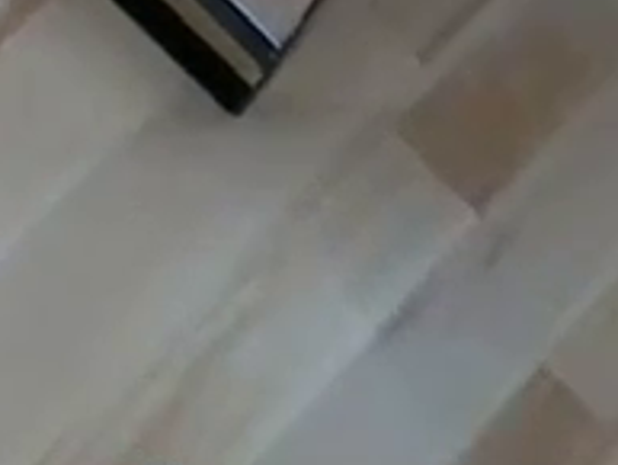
Could you check which is nearer to the camera, the point at [603, 117] or the point at [1, 56]?
=> the point at [1, 56]
What is the distance between the point at [558, 27] and the point at [325, 126], measured point to point? Give it in centimeters. No need to be exact.
=> 9 centimetres
At what distance from the camera does the point at [616, 283] appear? Give it in centimeters. No need to be exact.
=> 34 centimetres
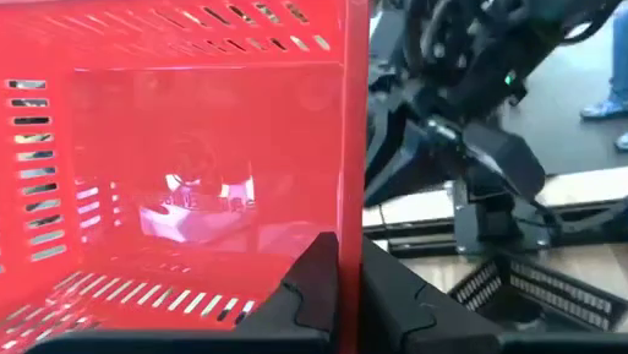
Could you check which is nearer to the camera, the point at [190, 188] or the point at [623, 308]?
=> the point at [190, 188]
What is the distance between the point at [12, 195] and the point at [623, 308], measured point to point? Give it in centimeters. No need to be exact.
=> 54 centimetres
At what distance from the camera does the point at [7, 306] appear? Give it in centimeters. No need to be exact.
=> 17 centimetres
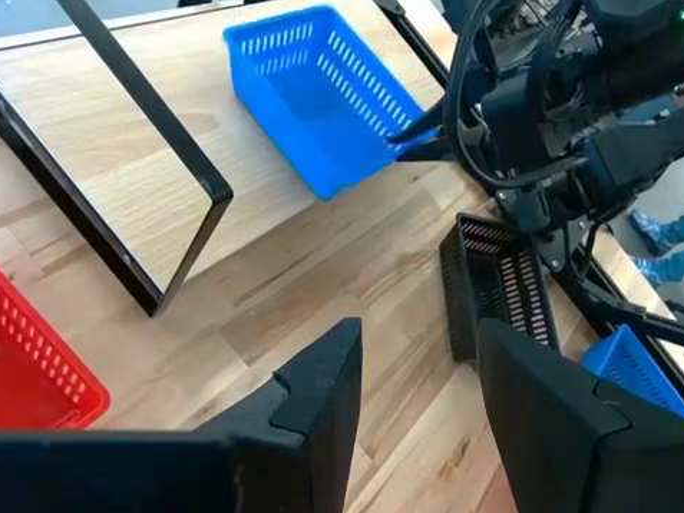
Could you check which is nearer to the camera, the point at [342, 417] or the point at [661, 367]?
=> the point at [342, 417]
What is the distance between the point at [168, 222] and the point at [465, 463], measured point to point? Give it in centimeters. No need to be exact.
=> 33 centimetres
At what distance from the camera does the point at [168, 222] appear? Give it in centimeters. No need to be exact.
=> 34 centimetres
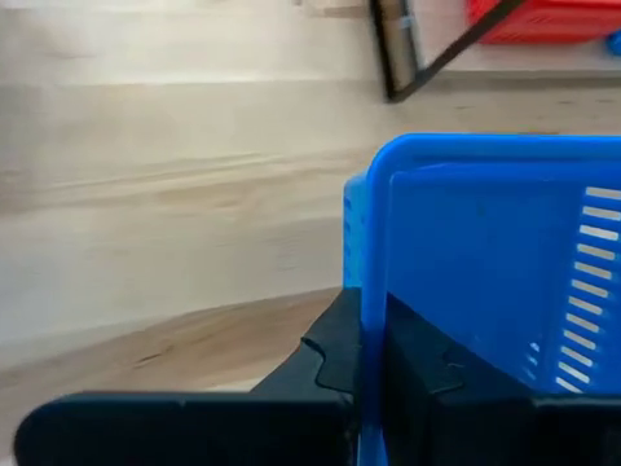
Could you check which is nearer to the camera, the point at [359, 82] or the point at [84, 381]?
=> the point at [84, 381]
What is the distance between the point at [359, 82] and the point at [84, 381], measured point to point? Give it in centimeters. No need to be exact.
=> 24 centimetres
At what distance from the camera does the point at [470, 356] appear? Give it in centimeters. No need to be exact.
=> 7 centimetres
